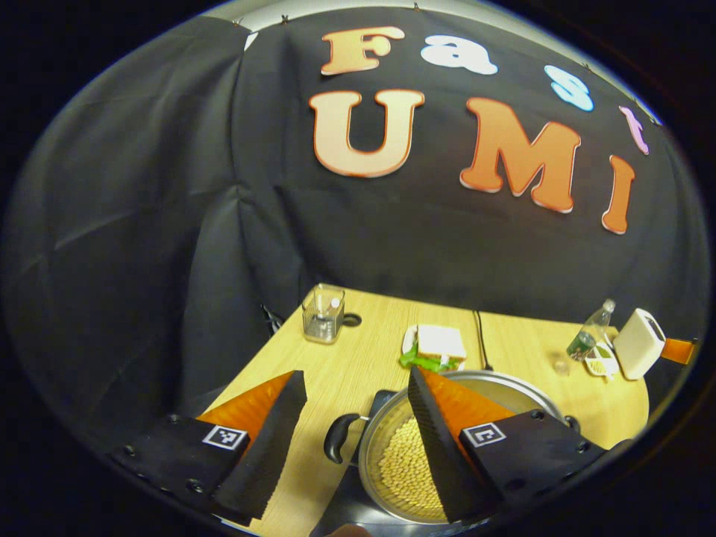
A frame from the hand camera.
<question>Need the closer of the spot at pixel (421,344) and the spot at pixel (456,295) to the camera.</question>
<answer>the spot at pixel (421,344)</answer>
<question>Which is the closer of the two, the spot at pixel (402,117) or the spot at pixel (253,138)?</question>
<answer>the spot at pixel (402,117)</answer>
<question>what is distance between the spot at pixel (421,344) and the spot at pixel (285,298)</question>
<answer>57.7cm</answer>
<question>What's the z-distance of the spot at pixel (285,298) from the camera?</question>
<answer>82.9cm</answer>
<question>How far does the spot at pixel (445,340) lie from the point of view of this shot?</question>
<answer>39.9cm</answer>
<question>Estimate how far from the lens the spot at pixel (235,412) is.</question>
<answer>8.1cm</answer>
